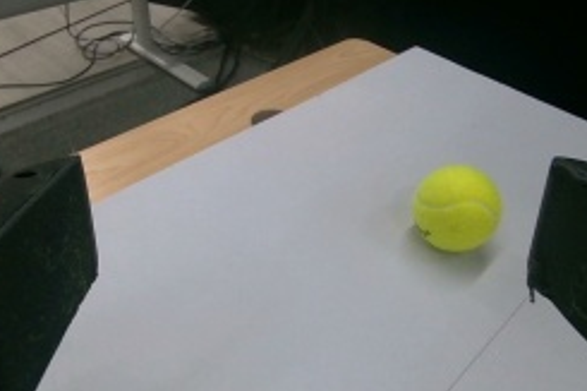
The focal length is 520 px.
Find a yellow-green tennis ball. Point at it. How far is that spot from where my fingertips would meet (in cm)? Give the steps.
Where the fingertips would meet: pixel (302, 205), depth ~ 10.8 cm
Yellow-green tennis ball: pixel (458, 202), depth ~ 37.7 cm
Forward = object depth - fingertip depth = 37.7 - 10.8 = 26.9 cm
Right of the fingertips ~ 12.5 cm
Down from the fingertips ~ -1.4 cm
Total distance = sqrt(forward**2 + right**2 + down**2) = sqrt(26.9**2 + 12.5**2 + (-1.4)**2) = 29.7 cm
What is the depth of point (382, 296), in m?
0.380
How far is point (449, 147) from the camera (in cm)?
53.1
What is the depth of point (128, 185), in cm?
48.6
